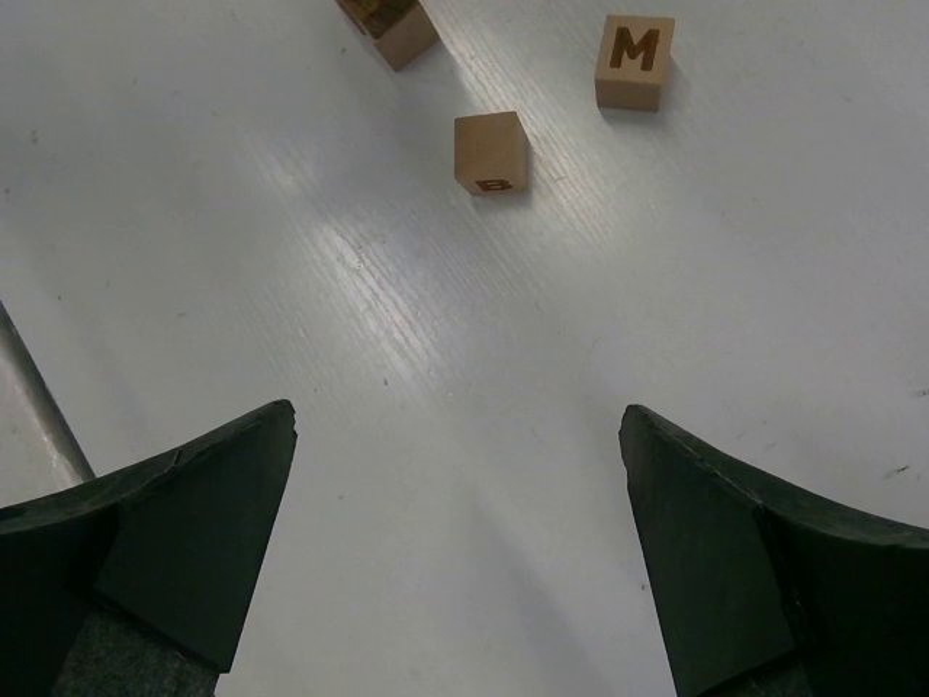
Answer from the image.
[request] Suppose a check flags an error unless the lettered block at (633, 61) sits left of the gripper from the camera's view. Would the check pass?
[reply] no
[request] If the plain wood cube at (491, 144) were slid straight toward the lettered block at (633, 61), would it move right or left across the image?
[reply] right
